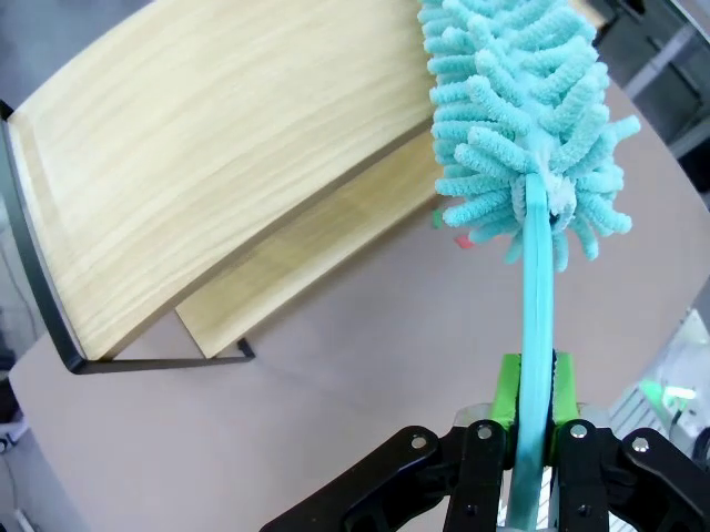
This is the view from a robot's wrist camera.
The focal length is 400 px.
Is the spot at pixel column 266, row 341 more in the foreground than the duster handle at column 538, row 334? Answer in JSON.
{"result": false}
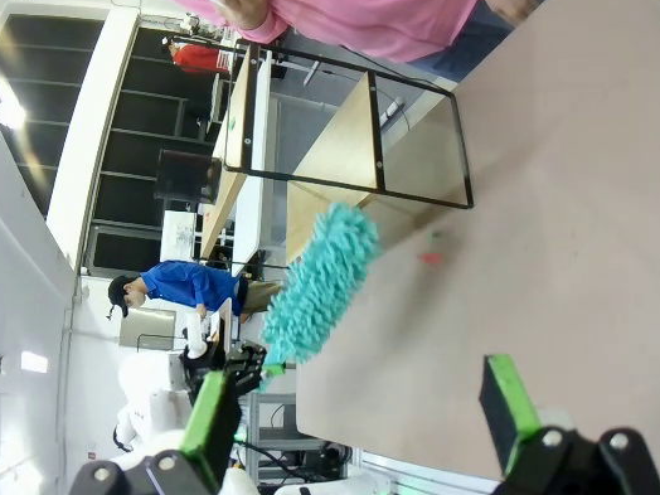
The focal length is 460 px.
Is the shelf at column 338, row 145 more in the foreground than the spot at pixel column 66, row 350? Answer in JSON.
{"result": true}
